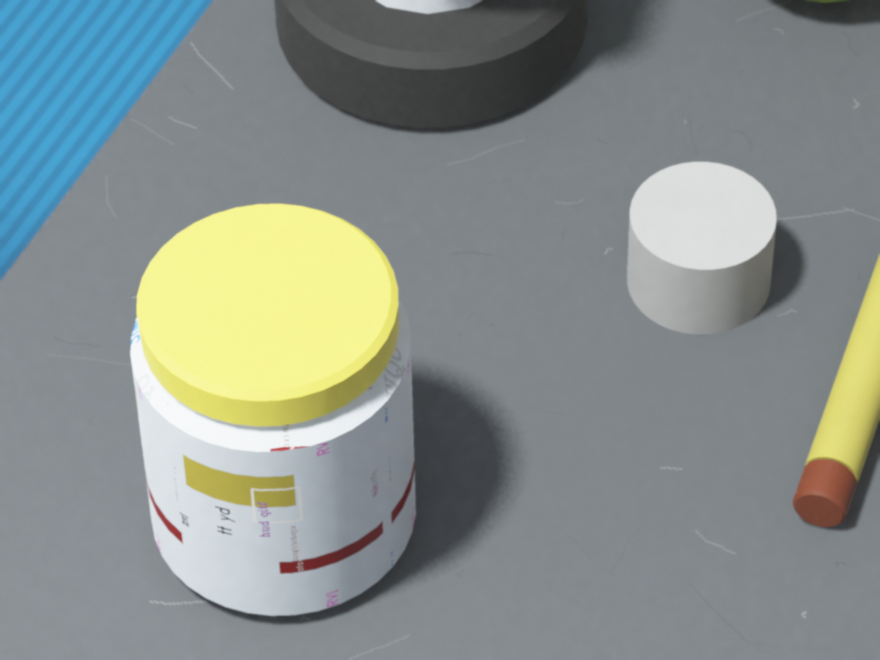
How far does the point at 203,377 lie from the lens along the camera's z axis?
93.1cm

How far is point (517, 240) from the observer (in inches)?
43.33

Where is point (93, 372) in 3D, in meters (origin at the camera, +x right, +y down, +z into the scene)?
(-0.108, 0.013, 1.067)

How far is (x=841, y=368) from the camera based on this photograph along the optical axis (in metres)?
1.047

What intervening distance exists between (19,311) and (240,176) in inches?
3.50

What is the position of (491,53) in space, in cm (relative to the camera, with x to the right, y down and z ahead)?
(1.7, -9.0, 111.0)

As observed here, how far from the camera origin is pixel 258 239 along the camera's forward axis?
96.4 centimetres

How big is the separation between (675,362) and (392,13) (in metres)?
0.153

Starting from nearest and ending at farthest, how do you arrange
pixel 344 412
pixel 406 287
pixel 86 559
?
pixel 344 412
pixel 86 559
pixel 406 287

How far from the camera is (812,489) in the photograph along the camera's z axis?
1013 millimetres

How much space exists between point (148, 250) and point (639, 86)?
175mm

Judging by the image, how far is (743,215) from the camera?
1.065 m

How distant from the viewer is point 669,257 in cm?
105.4

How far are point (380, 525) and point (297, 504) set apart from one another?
0.038 metres

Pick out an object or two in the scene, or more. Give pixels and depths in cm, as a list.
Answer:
- cylinder [700,248]: 105.6 cm

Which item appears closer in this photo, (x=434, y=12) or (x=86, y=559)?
(x=86, y=559)

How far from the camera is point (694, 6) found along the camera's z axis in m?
1.169
